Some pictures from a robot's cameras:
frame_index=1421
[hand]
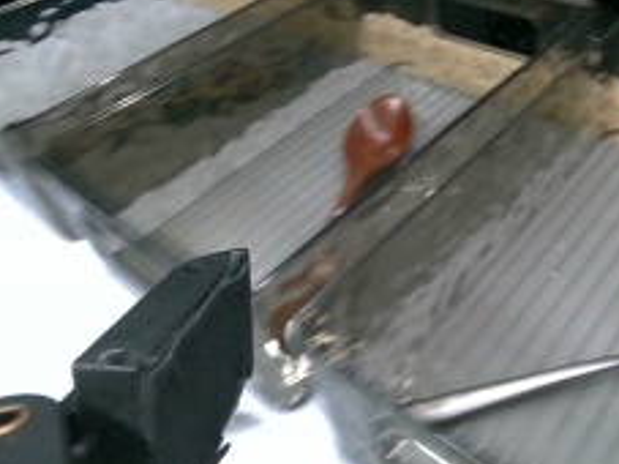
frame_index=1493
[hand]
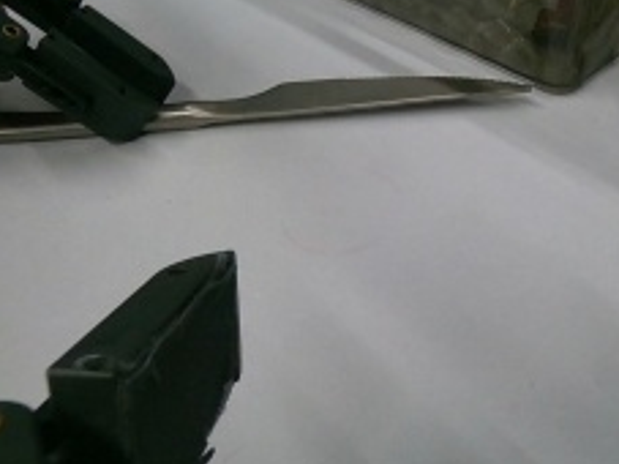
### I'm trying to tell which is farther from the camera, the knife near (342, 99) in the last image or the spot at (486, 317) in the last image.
The knife near (342, 99) in the last image

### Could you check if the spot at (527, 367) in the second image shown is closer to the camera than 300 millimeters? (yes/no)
Yes

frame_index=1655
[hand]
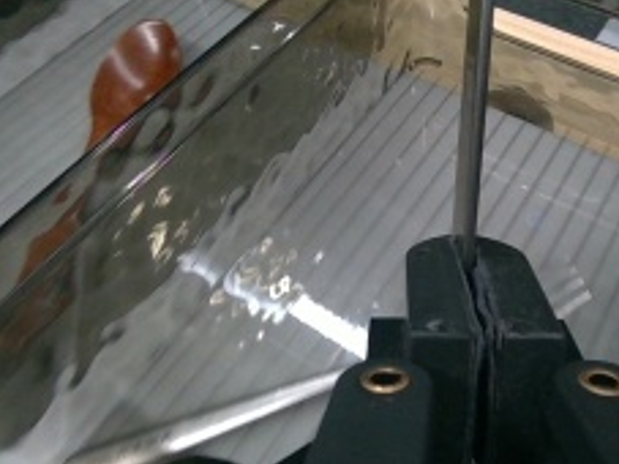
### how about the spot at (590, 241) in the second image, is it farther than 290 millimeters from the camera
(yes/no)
No

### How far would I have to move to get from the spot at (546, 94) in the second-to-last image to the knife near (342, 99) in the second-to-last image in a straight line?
76 millimeters

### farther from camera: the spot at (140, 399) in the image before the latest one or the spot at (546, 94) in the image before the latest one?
The spot at (546, 94) in the image before the latest one

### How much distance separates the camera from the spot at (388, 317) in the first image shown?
238 millimeters

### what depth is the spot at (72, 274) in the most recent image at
206 millimeters

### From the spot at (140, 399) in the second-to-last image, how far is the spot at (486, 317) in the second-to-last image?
107 millimeters

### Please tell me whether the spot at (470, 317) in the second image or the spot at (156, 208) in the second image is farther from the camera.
The spot at (156, 208) in the second image

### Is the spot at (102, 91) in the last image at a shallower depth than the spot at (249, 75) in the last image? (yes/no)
No

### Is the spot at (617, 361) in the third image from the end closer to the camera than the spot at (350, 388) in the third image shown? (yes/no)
No

